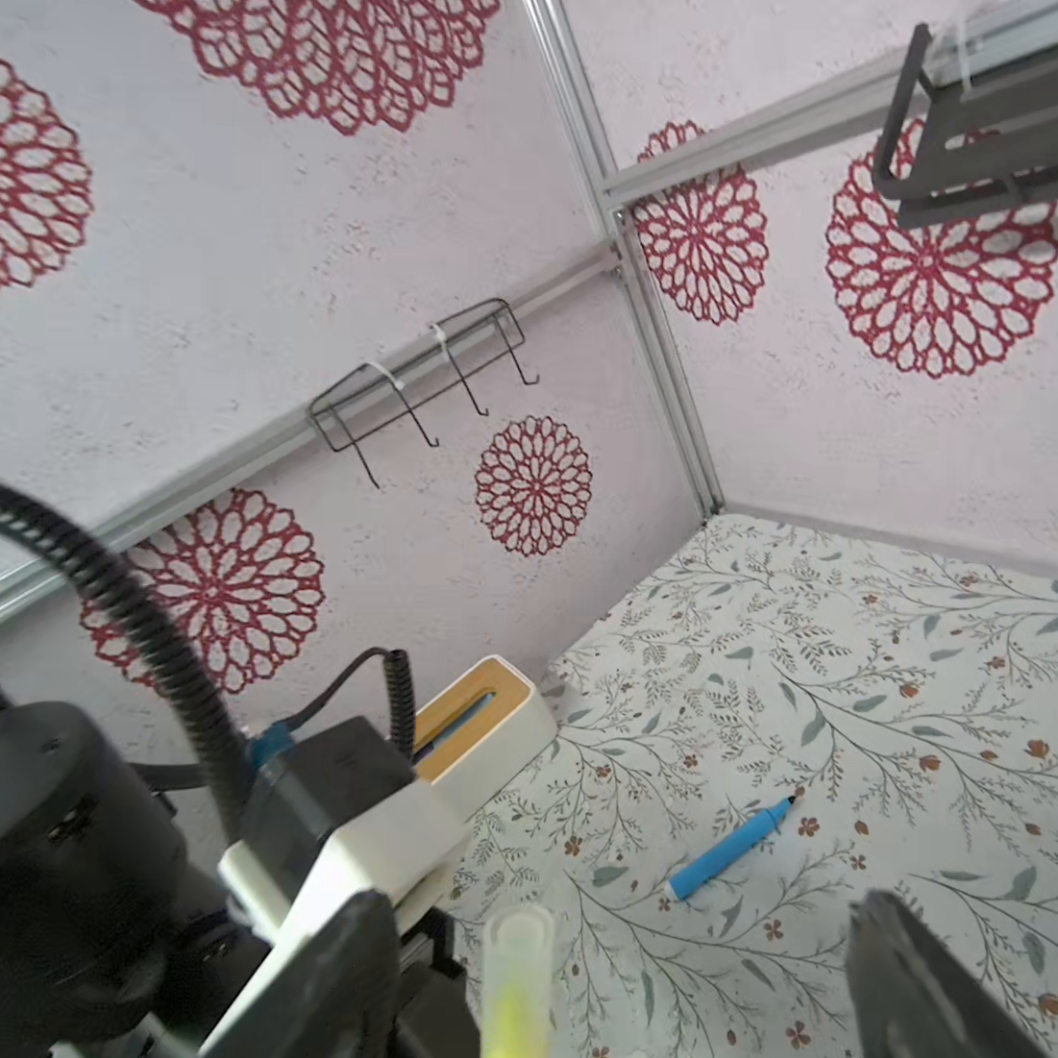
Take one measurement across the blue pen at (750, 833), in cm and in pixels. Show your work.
True size: about 11.7 cm
Endpoints: (672, 893), (794, 801)
Size in the image = sqrt((794 - 672)^2 + (893 - 801)^2) = 153 px
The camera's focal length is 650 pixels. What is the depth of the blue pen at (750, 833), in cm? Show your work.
Depth = focal length * true size / size in the image = 650 * 11.7 / 153 = 49.7 cm
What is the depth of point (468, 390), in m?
0.756
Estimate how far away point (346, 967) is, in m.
0.077
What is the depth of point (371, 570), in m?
0.733
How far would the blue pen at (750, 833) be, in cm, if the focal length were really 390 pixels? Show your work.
Depth = focal length * true size / size in the image = 390 * 11.7 / 153 = 29.8 cm
